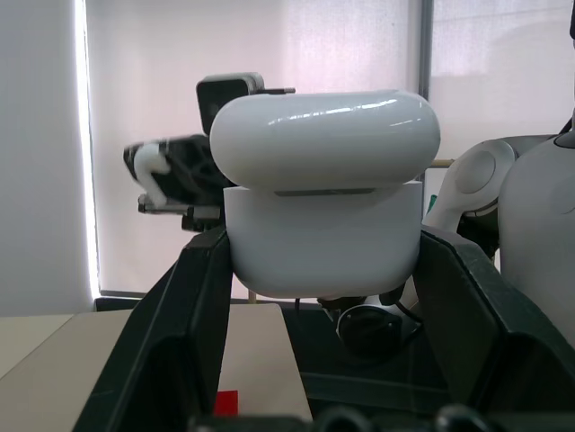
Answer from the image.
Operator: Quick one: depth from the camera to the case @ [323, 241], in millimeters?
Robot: 89 millimeters or so.
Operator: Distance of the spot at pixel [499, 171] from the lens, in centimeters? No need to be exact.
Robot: I'd estimate 29 centimeters.
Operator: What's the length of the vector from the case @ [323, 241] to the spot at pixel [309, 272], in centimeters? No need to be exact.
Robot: ~1 centimeter
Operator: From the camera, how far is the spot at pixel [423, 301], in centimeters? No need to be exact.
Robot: Depth: 9 centimeters.
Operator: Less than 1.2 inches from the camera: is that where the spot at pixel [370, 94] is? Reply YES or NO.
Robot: NO.
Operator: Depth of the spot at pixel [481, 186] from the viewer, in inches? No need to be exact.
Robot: Somewhere near 12 inches.
